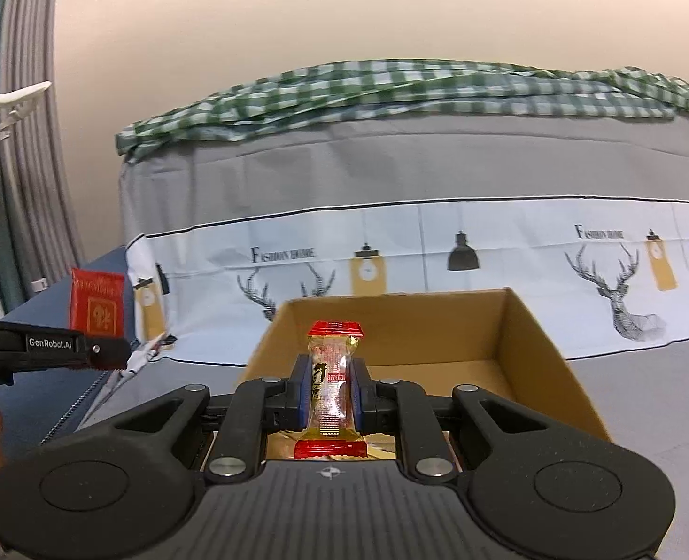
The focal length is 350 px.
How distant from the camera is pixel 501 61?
2.165ft

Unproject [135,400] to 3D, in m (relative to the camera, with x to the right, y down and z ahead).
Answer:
(-0.315, 0.183, 0.441)

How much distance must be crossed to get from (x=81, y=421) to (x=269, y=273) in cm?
42.5

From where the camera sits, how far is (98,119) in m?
0.759

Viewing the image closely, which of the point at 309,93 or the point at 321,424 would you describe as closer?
the point at 321,424

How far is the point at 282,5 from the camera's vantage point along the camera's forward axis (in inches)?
25.81

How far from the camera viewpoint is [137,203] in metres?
0.610

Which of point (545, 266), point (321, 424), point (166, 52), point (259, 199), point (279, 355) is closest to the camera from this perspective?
point (321, 424)

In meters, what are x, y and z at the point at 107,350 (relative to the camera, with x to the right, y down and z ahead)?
(-0.157, 0.047, 0.192)

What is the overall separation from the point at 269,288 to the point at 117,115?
2.319ft

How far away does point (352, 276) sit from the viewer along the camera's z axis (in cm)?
61.2

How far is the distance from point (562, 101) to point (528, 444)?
0.757 metres

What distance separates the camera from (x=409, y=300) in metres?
0.412

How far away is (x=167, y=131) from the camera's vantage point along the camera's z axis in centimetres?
58.7

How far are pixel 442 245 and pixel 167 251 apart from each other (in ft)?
1.753

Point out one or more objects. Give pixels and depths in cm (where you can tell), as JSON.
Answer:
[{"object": "red packet", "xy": [96, 307], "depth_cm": 20.4}, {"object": "clear-wrapped candy bar", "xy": [333, 390]}, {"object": "green checked cloth", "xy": [382, 89], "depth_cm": 57.9}]

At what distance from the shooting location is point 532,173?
1.873ft
